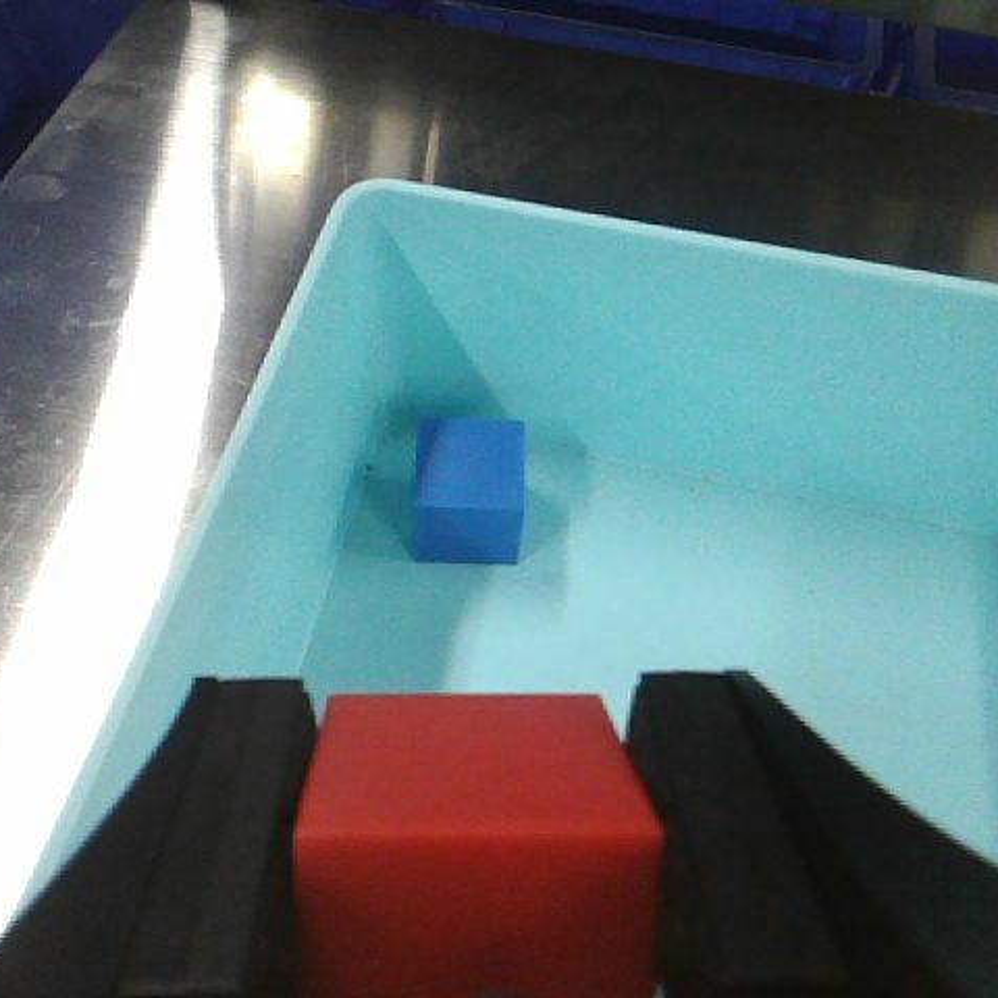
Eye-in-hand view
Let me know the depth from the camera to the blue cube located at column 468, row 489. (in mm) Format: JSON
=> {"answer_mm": 320}
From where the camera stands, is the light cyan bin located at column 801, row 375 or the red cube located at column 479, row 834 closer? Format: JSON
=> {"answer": "red cube"}
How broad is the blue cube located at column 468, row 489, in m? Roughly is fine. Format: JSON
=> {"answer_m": 0.04}
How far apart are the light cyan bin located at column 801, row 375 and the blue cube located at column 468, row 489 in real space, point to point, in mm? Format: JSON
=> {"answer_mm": 110}
